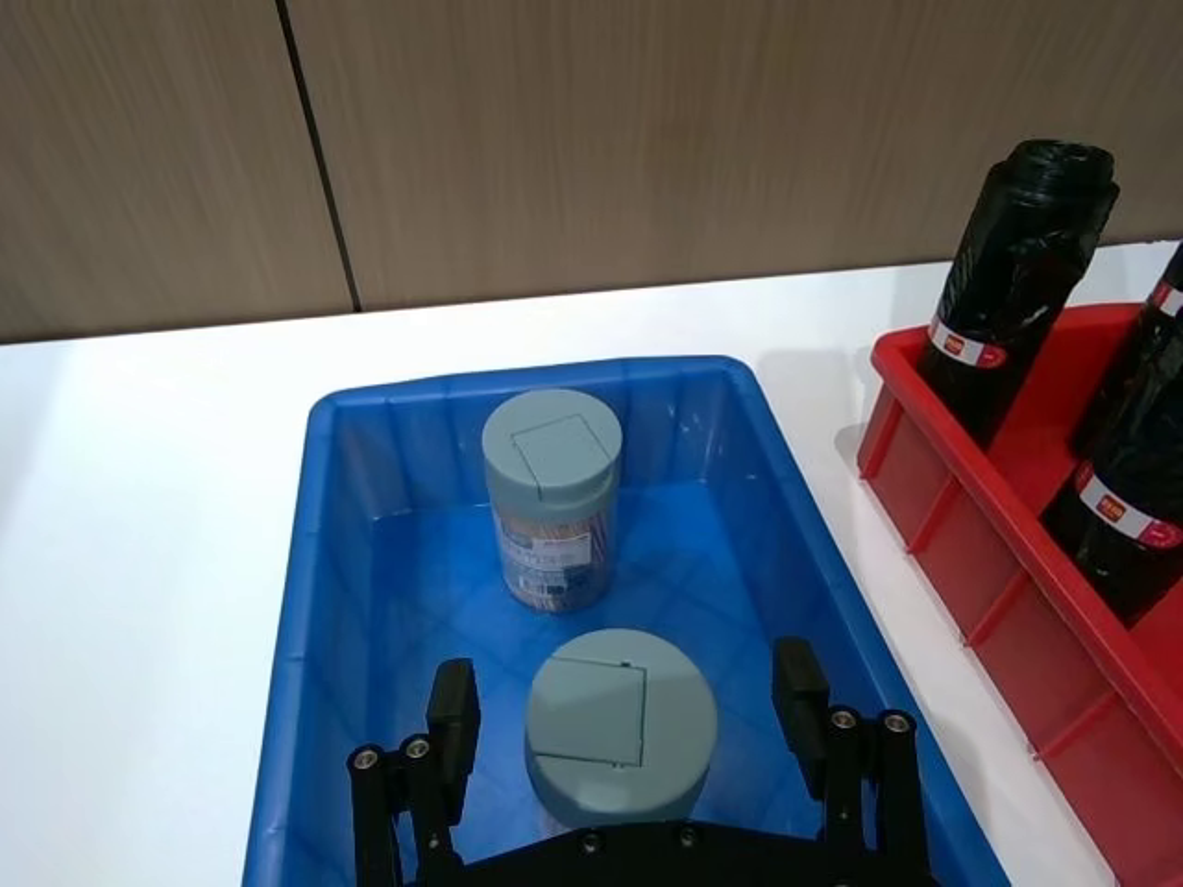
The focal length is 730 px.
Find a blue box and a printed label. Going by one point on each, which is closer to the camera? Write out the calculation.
Blue box: at (729, 562), depth ≈ 31.1 cm
Printed label: at (984, 355), depth ≈ 27.9 cm
Compare the depths: 27.9 < 31.1
Closer: printed label
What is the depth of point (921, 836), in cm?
13.4
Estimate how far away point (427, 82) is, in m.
0.358
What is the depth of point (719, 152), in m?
0.415
